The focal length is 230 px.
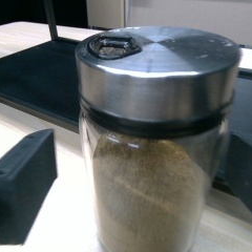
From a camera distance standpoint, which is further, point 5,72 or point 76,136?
point 5,72

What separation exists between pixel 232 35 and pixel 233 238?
1248 mm

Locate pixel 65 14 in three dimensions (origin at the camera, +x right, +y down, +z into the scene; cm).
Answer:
(-35.2, -65.2, 131.6)

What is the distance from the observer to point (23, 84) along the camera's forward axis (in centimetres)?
23.9

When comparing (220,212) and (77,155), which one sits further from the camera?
(77,155)

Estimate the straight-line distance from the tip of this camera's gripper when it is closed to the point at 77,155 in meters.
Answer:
0.064

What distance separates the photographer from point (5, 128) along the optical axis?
0.618 feet

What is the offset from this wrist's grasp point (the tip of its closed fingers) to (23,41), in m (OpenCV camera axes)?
(-0.179, -0.150, 0.268)

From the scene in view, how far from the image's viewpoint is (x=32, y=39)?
39.4 cm

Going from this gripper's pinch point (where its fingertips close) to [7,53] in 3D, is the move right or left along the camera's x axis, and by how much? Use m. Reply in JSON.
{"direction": "left", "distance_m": 0.181}

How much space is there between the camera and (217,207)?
12.3 centimetres

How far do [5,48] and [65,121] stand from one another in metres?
0.244

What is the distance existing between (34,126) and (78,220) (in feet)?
0.332

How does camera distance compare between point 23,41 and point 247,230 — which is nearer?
point 247,230

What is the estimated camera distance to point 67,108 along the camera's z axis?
0.201 meters

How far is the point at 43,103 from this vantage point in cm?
20.8

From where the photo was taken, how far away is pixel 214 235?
0.112 m

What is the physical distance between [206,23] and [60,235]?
129.2 cm

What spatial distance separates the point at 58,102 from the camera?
0.688ft

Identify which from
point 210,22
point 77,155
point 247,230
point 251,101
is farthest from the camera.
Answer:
point 210,22

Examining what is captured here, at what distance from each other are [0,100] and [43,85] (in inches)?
1.73

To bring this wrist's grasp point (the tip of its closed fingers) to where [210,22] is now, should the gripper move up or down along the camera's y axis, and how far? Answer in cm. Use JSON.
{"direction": "up", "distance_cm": 53.2}

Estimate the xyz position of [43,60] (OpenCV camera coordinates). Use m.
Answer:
(-0.108, -0.086, 0.296)

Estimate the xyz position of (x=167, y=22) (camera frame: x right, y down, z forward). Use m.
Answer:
(0.230, -0.574, 1.272)

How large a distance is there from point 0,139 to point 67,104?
6.3 cm

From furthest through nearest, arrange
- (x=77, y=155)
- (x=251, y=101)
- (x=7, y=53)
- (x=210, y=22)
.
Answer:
(x=210, y=22) → (x=7, y=53) → (x=251, y=101) → (x=77, y=155)

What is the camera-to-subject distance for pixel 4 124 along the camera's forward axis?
193mm
